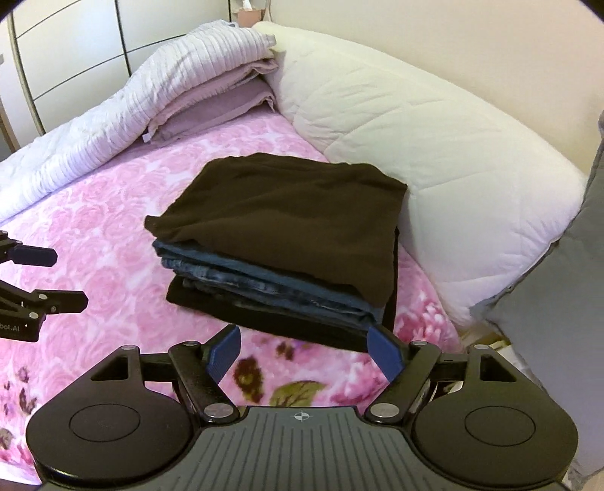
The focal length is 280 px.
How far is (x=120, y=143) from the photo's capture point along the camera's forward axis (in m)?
0.696

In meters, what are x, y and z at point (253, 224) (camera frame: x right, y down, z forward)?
(-0.042, -0.042, 0.328)

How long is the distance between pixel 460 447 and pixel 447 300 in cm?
41.6

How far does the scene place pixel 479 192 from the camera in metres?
0.319

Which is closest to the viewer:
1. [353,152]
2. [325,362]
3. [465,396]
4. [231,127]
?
[465,396]

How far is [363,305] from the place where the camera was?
11.50 inches

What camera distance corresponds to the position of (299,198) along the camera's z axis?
1.207 ft

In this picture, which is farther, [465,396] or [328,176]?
[328,176]

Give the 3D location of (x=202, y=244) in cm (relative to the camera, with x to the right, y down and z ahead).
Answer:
(-10.3, -2.0, 32.7)

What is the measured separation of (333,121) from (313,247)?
15.03 inches

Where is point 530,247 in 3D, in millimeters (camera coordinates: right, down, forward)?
(324, -18, 273)

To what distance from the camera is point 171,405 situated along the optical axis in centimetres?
5.7

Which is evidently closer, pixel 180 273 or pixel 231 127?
pixel 180 273

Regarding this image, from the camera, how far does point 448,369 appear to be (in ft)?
0.250

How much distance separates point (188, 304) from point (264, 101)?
0.776m

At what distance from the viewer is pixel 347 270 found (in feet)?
0.970

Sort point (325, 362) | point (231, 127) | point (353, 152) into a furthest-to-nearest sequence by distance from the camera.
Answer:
point (231, 127) > point (353, 152) > point (325, 362)

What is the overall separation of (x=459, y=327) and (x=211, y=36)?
969mm

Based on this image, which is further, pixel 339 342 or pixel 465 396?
pixel 339 342

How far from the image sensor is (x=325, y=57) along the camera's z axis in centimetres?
54.9

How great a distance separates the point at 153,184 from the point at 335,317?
582 millimetres

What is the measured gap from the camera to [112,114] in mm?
667

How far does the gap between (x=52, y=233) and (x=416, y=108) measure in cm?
90.9
